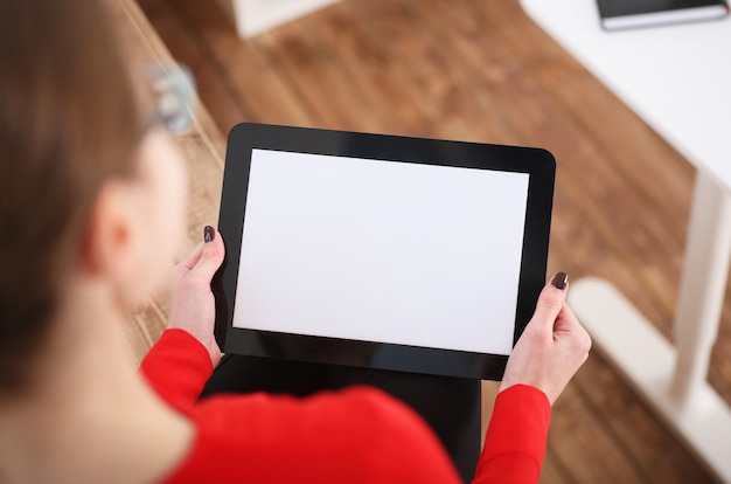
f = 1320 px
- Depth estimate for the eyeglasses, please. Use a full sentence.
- The distance from the camera to the eyeglasses is 85.6cm.
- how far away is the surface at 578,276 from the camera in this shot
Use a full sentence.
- The surface at 578,276 has a depth from the camera of 97.9cm.
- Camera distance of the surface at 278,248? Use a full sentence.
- The picture puts the surface at 278,248 at a depth of 65.1cm.
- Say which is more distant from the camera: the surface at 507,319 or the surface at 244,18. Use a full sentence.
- Looking at the surface at 507,319 and the surface at 244,18, the one further back is the surface at 244,18.
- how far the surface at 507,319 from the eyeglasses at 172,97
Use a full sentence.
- Going straight from the surface at 507,319 to the eyeglasses at 172,97 covers 31.9cm.
